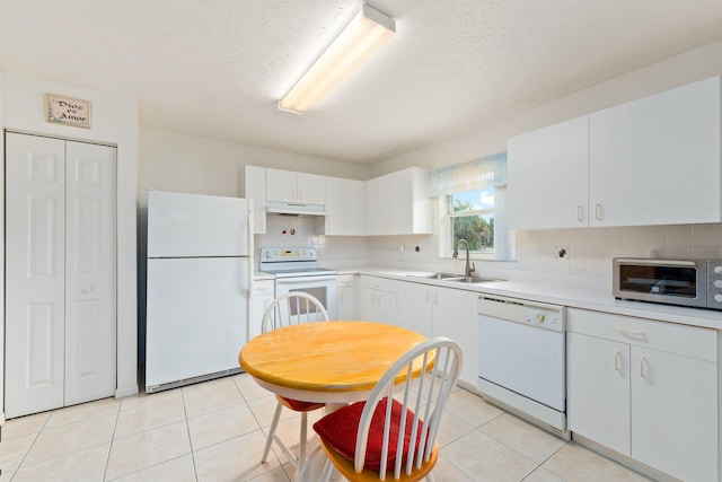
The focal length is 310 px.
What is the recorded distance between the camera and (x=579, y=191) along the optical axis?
2.11 metres

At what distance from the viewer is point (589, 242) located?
2342 millimetres

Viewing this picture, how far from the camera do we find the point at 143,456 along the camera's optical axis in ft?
5.96

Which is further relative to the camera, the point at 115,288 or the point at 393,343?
the point at 115,288

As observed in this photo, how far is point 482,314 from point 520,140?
139 centimetres

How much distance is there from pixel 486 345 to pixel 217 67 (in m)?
2.76

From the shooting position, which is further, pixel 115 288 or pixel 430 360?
pixel 115 288

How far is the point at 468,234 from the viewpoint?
133 inches

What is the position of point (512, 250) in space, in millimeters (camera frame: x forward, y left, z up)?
(2877, -1398, -83)

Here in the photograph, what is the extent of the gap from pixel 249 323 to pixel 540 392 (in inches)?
96.0

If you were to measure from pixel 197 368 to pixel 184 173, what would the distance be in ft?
6.65

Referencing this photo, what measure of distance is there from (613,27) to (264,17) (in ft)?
6.13

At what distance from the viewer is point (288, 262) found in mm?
3916

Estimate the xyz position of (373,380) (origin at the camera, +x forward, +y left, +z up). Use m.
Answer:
(1.13, -0.05, -0.51)

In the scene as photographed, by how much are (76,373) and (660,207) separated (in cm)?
411

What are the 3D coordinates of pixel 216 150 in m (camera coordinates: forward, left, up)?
(3.57, 1.66, 1.03)

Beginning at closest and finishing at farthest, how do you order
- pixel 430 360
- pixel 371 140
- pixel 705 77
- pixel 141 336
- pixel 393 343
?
pixel 430 360 < pixel 393 343 < pixel 705 77 < pixel 141 336 < pixel 371 140

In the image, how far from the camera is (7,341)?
2197 millimetres

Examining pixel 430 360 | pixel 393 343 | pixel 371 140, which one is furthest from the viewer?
pixel 371 140

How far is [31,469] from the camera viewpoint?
5.65ft

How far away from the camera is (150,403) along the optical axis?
2.43m

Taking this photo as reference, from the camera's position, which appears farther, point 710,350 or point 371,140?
point 371,140

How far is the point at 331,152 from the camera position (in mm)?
4113
